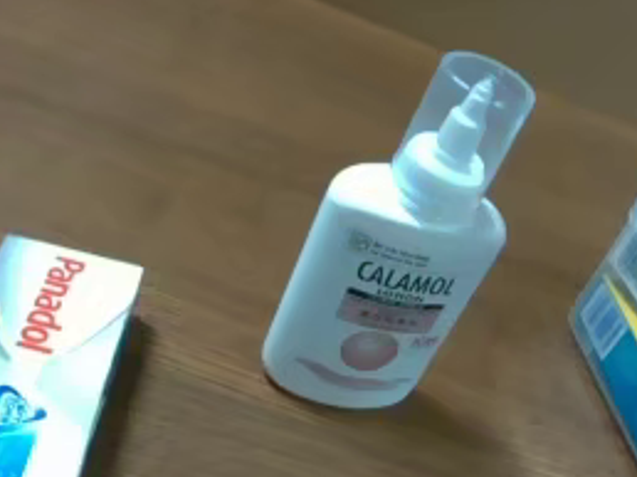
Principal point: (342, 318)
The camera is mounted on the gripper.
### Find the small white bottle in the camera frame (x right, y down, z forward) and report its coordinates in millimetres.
[21, -25, 251]

